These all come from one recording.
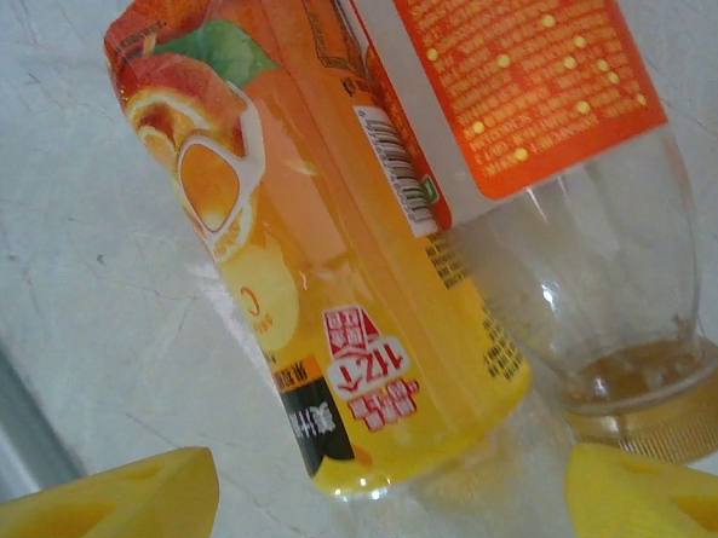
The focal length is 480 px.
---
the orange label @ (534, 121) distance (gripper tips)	7.5 cm
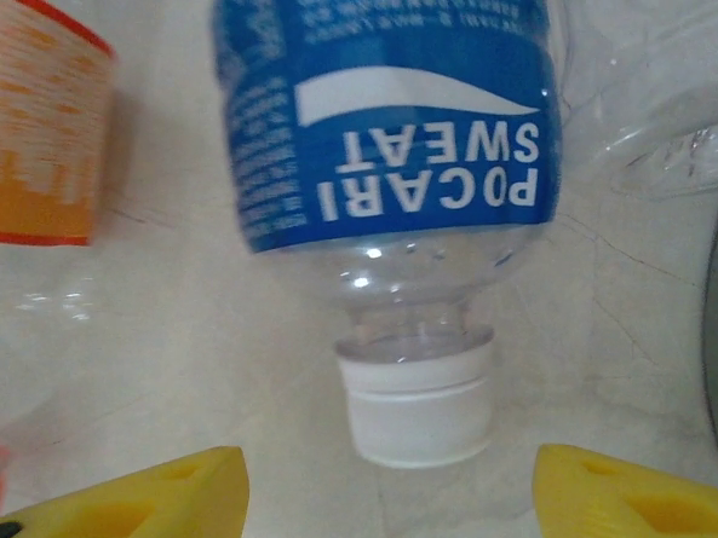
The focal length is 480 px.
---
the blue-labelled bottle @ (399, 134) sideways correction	0.1 cm right
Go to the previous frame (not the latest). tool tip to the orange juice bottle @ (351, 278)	4.0 cm
